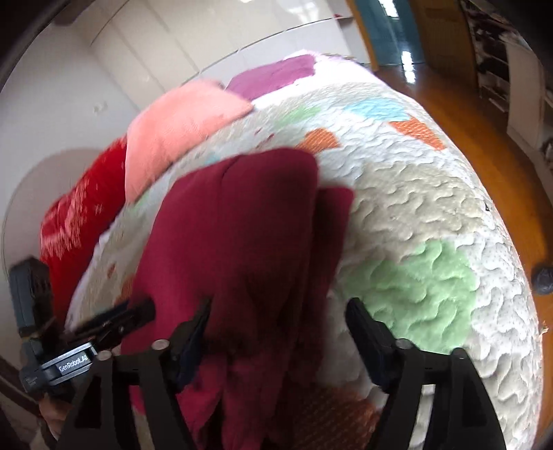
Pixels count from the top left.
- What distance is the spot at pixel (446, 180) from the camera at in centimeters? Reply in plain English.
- The estimated depth of the spot at pixel (446, 180) from the camera is 14.1 cm.
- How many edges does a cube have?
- Twelve
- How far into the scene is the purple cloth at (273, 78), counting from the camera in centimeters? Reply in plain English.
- The camera sees the purple cloth at (273, 78) at a depth of 51.5 cm.
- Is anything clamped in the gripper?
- No, its jaws are open
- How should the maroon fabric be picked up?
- Pinch a raised fold firmly and lift slowly so it doesn't snag or drag the cover underneath.
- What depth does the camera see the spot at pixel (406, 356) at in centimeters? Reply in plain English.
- Along the camera's viewing axis, the spot at pixel (406, 356) is 6.2 cm out.
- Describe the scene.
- A black gripper with open jaws reaches over a piece of furniture spread with a pale, multicoloured cover. A rumpled maroon fabric item lies in front of it, with red, pink and purple soft furnishings further back. A brown floor runs along the right side.
